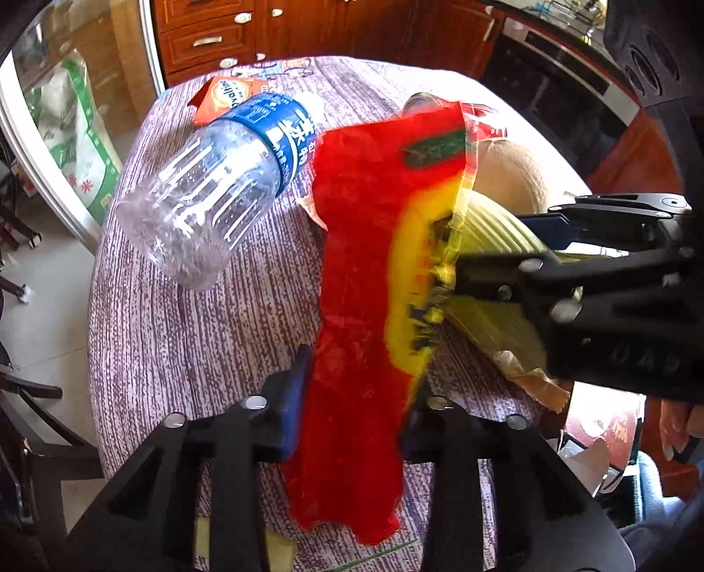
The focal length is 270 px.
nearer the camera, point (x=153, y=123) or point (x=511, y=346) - Point (x=511, y=346).
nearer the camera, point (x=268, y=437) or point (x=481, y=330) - Point (x=268, y=437).
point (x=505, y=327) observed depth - 0.100 metres.
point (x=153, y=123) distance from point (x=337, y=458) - 0.345 metres.
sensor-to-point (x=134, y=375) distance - 0.108 metres.
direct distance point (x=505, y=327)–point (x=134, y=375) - 0.186 metres.
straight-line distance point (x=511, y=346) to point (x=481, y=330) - 0.017 metres.
